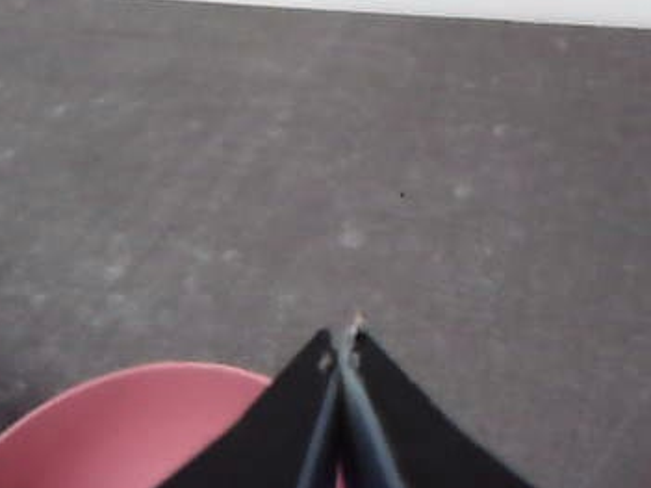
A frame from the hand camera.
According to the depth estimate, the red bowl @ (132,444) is 0.36 meters from the camera.
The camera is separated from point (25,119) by 0.65 meters.
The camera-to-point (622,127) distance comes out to 0.61 meters.
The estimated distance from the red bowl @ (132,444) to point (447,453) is 0.29 meters.
